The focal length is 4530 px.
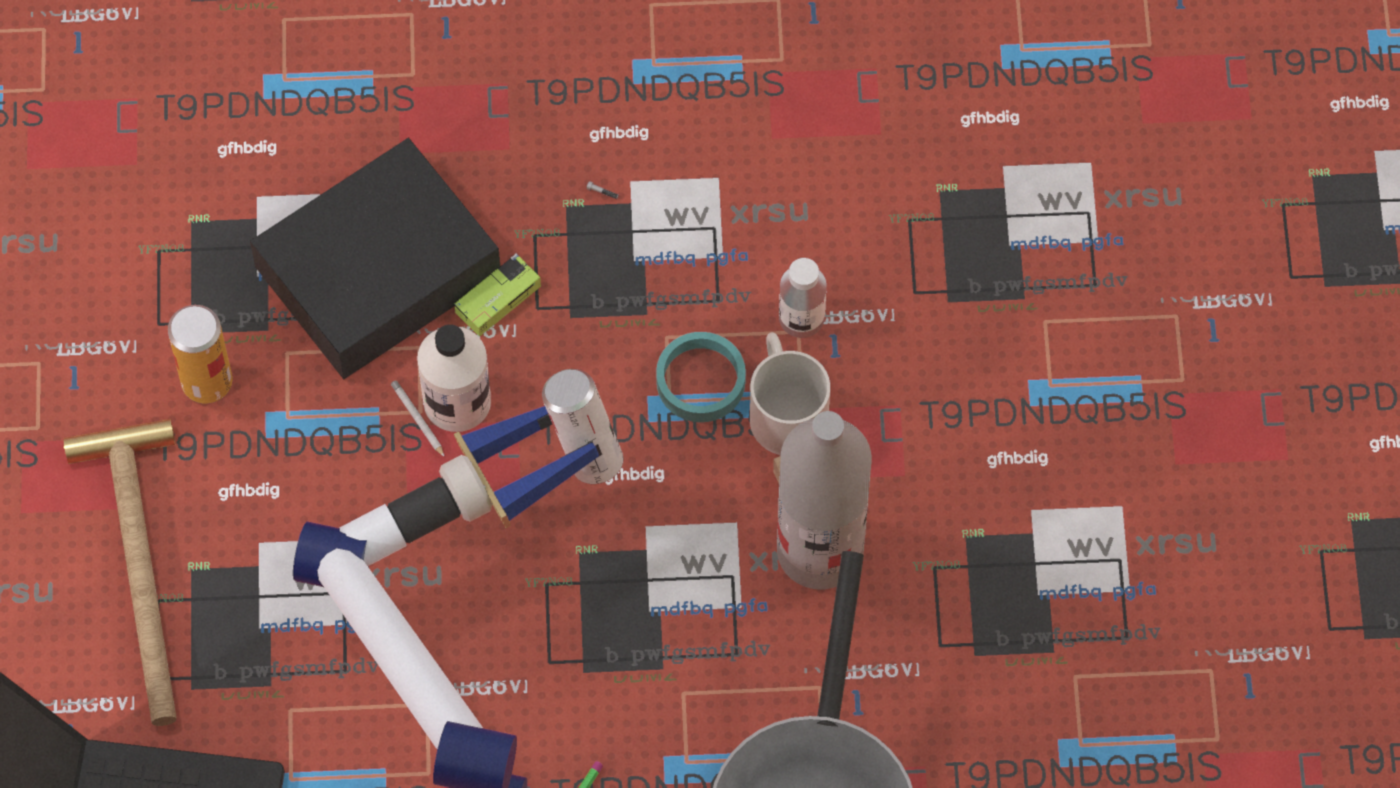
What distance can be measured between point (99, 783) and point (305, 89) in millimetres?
800

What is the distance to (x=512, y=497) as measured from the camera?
4439 millimetres

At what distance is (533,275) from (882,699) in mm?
580

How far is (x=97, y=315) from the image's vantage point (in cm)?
469.2

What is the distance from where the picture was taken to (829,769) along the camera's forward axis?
448.4 centimetres

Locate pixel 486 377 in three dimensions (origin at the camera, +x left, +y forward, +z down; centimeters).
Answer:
(21.6, 457.8, -1.7)

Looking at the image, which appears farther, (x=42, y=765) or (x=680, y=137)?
(x=680, y=137)

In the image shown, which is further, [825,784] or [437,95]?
[437,95]

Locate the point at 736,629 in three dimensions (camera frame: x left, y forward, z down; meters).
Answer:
(-0.037, 4.549, 0.237)

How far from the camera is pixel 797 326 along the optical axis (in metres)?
4.657

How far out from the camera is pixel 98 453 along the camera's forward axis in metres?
4.607

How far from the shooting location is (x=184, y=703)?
14.820 ft

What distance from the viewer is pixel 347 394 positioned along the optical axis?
183.27 inches

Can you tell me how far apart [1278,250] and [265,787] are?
3.908 ft

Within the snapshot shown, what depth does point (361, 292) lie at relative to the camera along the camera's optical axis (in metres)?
4.630

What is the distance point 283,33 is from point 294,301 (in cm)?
34.6

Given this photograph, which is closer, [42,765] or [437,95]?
[42,765]

